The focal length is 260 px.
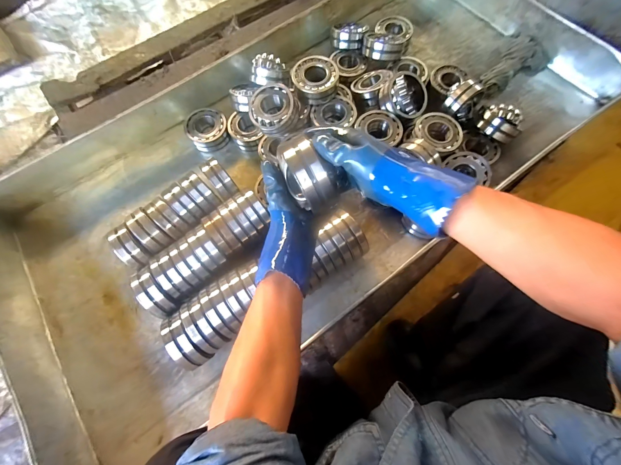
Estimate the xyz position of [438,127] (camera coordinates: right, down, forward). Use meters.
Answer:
(0.326, -0.267, 0.667)

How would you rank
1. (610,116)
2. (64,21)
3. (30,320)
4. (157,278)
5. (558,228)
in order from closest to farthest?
1. (558,228)
2. (157,278)
3. (30,320)
4. (610,116)
5. (64,21)

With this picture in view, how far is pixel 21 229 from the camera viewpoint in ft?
2.210

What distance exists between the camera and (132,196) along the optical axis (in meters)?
0.711

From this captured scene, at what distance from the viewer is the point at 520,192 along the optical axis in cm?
83.7

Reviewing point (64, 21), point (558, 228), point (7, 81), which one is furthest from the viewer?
point (64, 21)

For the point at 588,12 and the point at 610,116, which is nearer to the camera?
the point at 588,12

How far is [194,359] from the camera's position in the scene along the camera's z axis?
501 millimetres

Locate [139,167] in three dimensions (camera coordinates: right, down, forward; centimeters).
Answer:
(-47.6, -18.1, 73.3)

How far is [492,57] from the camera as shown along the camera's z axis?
84.8 centimetres

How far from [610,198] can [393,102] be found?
2.723 ft

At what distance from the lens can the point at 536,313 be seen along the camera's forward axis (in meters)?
0.299

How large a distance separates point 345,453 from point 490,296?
25.4 cm

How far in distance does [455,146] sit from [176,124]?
2.567 ft

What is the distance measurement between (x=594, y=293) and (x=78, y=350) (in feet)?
2.849

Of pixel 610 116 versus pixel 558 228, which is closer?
pixel 558 228

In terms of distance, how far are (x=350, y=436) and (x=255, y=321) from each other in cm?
16.7

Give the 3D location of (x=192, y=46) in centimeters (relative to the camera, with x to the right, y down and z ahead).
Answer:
(-42.5, -66.7, 94.5)

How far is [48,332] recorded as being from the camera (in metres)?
0.588

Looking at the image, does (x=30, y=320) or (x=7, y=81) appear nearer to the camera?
(x=30, y=320)

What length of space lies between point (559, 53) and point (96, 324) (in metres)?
1.486

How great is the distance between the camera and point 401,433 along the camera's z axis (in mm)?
245

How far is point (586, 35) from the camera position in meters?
0.729
